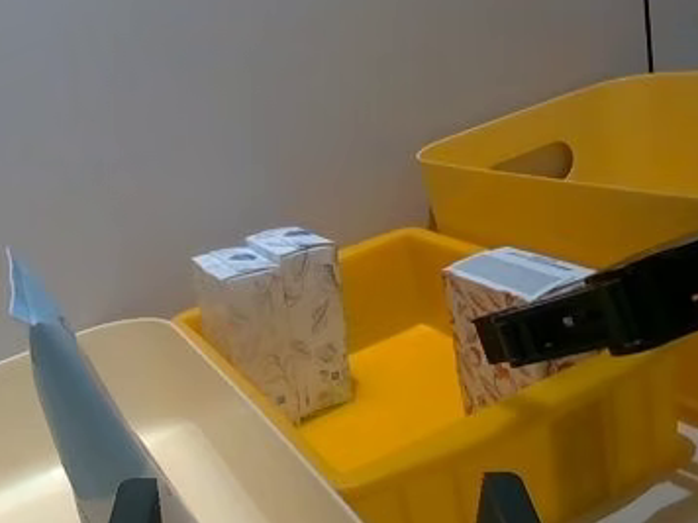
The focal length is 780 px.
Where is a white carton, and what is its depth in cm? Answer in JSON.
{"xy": [306, 257], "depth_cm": 42.2}
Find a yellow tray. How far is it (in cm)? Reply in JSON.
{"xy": [591, 433], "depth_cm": 31.1}
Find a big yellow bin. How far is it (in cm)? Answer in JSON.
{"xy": [630, 196], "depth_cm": 33.2}
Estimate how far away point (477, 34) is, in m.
0.512
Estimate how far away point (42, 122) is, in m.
0.429
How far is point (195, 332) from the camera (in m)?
0.464
